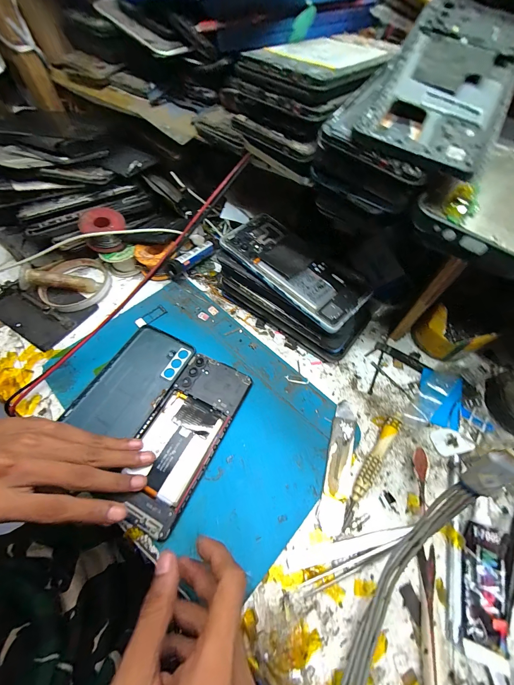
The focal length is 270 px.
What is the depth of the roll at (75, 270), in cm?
34.8
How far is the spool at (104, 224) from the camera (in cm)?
34.9
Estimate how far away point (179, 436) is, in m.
0.256
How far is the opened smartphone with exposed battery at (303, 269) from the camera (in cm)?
28.4
